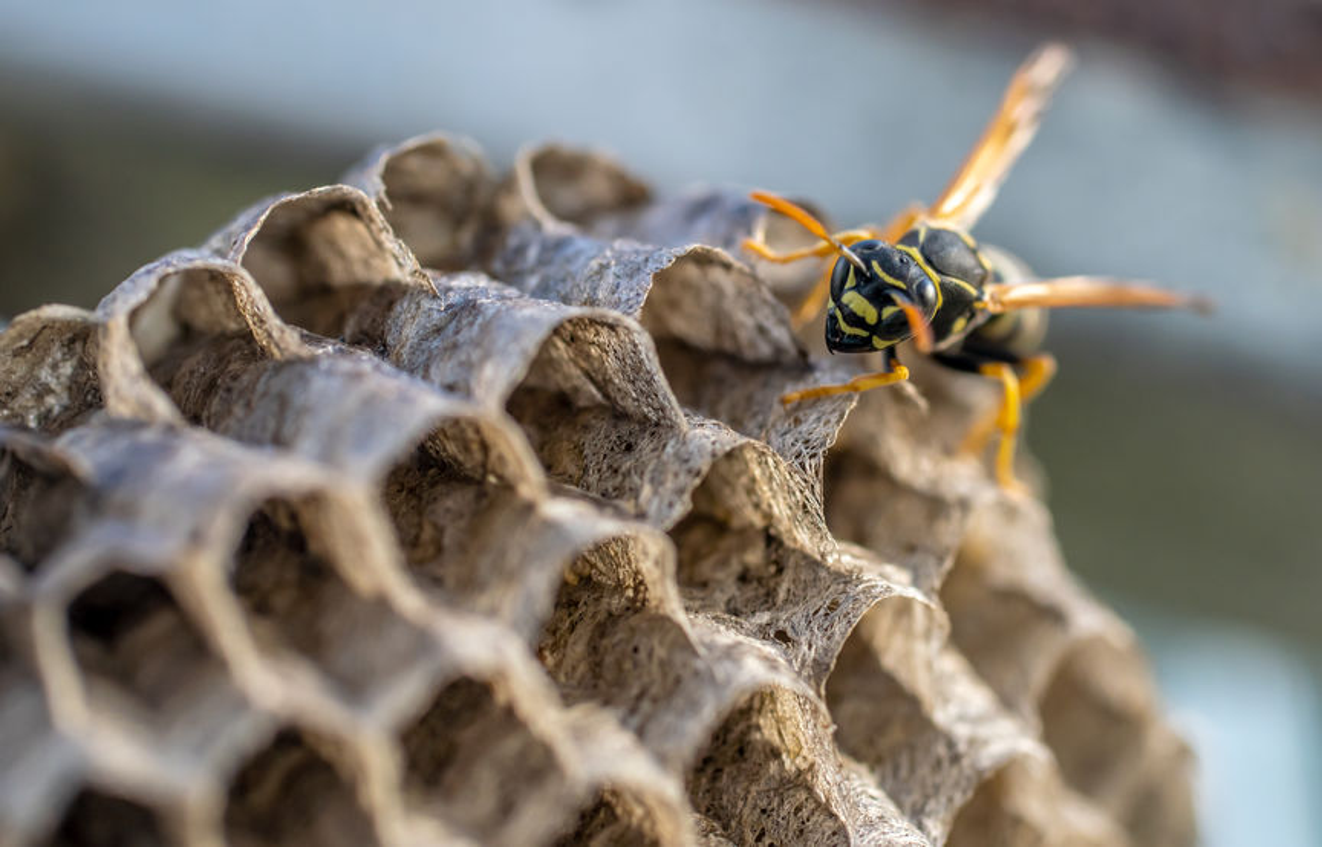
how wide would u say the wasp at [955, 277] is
approx. 14 mm
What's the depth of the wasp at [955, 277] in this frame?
approx. 57 mm
